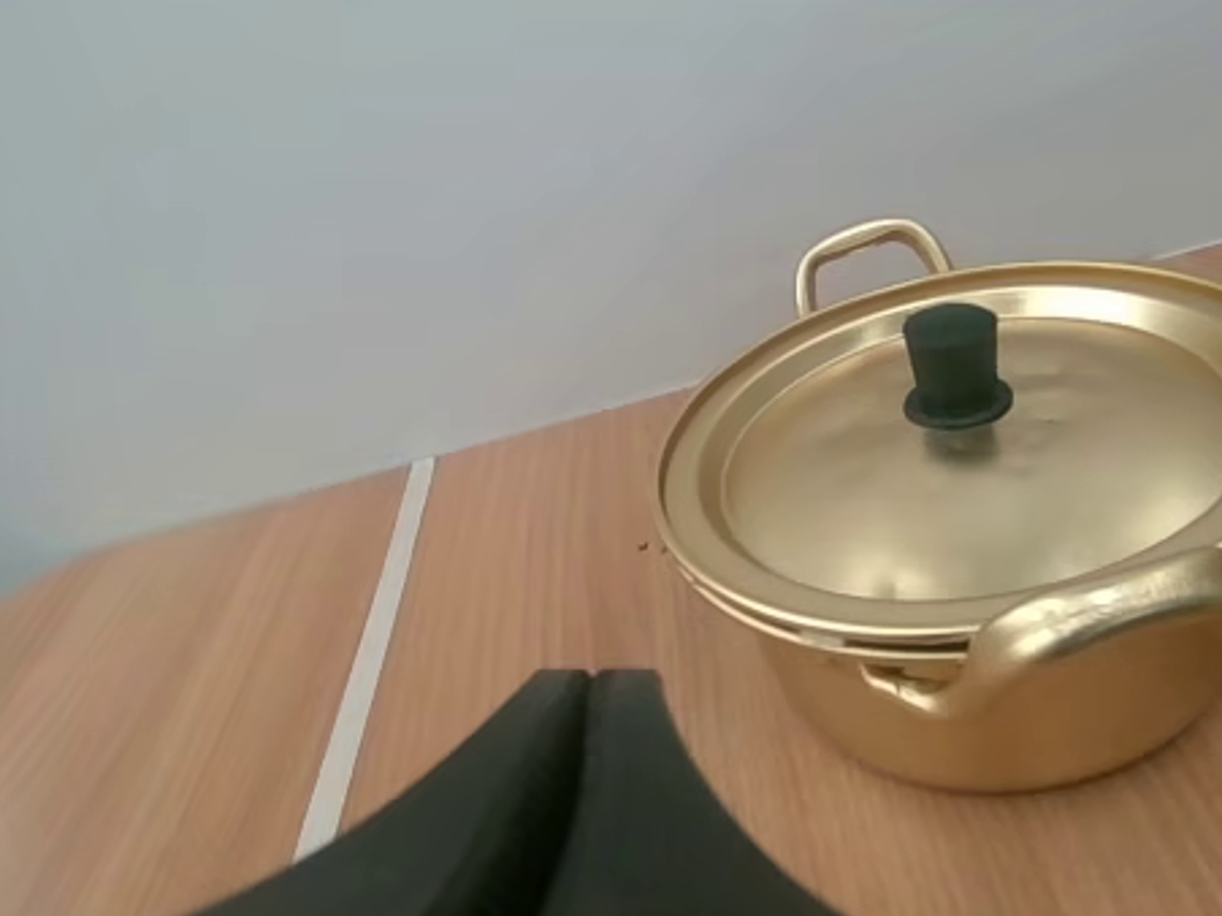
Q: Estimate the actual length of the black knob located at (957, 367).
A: 33 mm
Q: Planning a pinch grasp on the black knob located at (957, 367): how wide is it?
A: 20 mm
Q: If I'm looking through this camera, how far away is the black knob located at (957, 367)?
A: 258 mm
